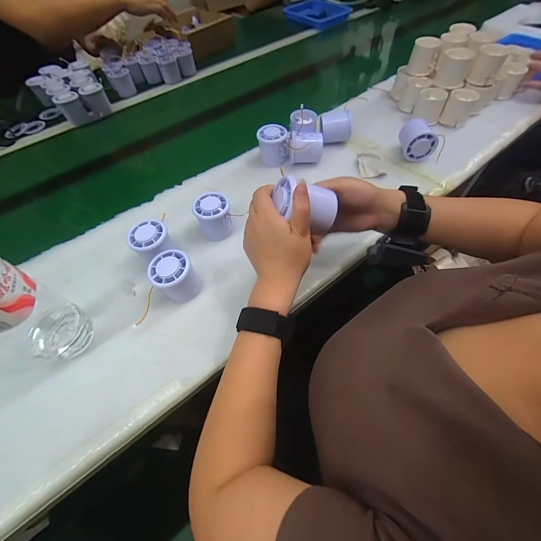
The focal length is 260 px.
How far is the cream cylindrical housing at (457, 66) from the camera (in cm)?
54.3
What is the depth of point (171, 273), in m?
0.335
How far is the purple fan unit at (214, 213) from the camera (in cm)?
41.7
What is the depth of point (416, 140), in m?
0.471
